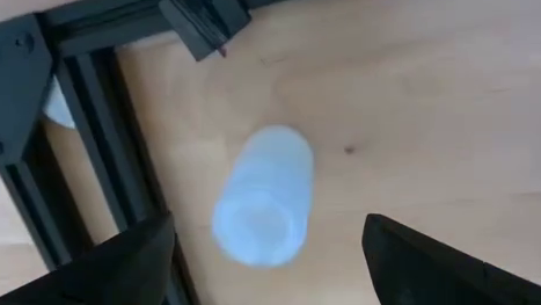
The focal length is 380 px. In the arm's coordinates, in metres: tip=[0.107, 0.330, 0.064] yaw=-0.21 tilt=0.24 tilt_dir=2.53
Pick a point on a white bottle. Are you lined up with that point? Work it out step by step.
White bottle: at (263, 196)
Spot straight below the gripper: (275, 218)
Gap right in the image ≈ -0.004 m
Gap up in the image ≈ 0.007 m
Image right, in the arm's axes = (cos(yaw), sin(yaw)) = (cos(-0.21), sin(-0.21)) = (0.978, -0.208)
Image up, in the arm's axes = (-sin(yaw), cos(yaw)) = (0.208, 0.978)
Move = gap right × image right + gap up × image up = -0.004 × (0.978, -0.208) + 0.007 × (0.208, 0.978) = (-0.002, 0.008) m
Target = tip + move = (0.107, 0.330) + (-0.002, 0.008) = (0.105, 0.338) m
Distance to move = √((-0.002)² + 0.008²) = 0.008 m
Lined up (within 0.02 m)? 0.008 < 0.02, so yes
